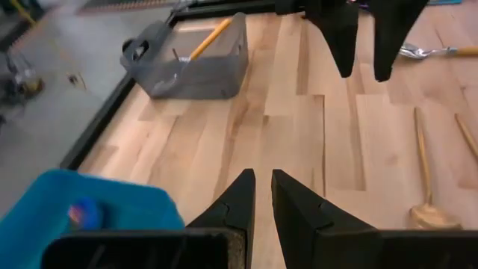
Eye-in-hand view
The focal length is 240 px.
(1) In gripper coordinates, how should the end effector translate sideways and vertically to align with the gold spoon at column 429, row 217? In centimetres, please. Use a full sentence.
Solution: To center the gold spoon at column 429, row 217 on the tool axis, the gripper moves 16.3 cm to the right and 9.0 cm down.
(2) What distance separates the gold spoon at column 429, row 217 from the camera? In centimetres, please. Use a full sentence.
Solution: In camera coordinates, the gold spoon at column 429, row 217 has a depth of 22.1 cm.
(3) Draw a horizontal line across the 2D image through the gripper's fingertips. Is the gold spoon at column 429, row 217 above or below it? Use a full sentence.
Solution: In the 2D image, the gold spoon at column 429, row 217 is below the gripper's fingertips.
